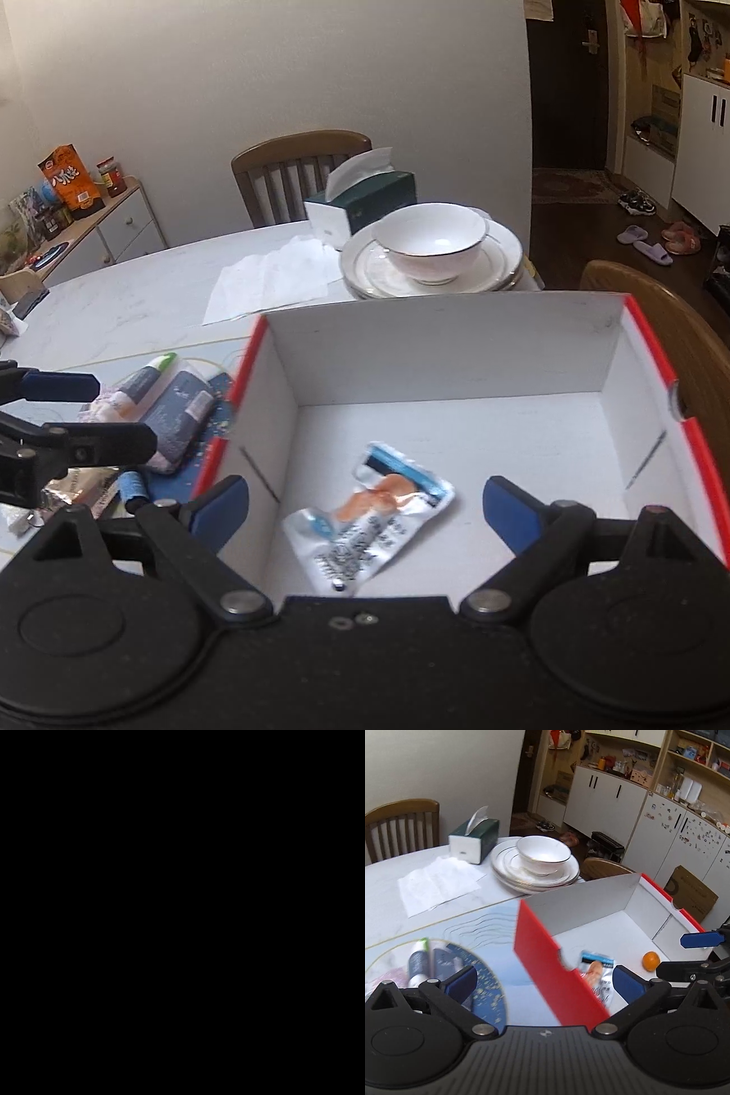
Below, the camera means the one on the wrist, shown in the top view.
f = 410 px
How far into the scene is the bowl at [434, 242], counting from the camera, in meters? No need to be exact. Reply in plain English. From the lens, the bowl at [434, 242] is about 0.44 meters away.
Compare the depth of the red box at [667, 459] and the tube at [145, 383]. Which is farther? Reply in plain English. When the red box at [667, 459] and the tube at [145, 383] are compared by camera distance, the farther is the tube.
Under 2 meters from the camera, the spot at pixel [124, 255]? Yes.
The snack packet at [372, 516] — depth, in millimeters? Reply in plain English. The snack packet at [372, 516] sits 276 millimeters from the camera.
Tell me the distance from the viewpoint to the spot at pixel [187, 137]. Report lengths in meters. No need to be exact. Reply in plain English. Along the camera's viewing axis, the spot at pixel [187, 137] is 1.12 meters out.
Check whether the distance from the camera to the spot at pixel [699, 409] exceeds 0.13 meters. Yes.
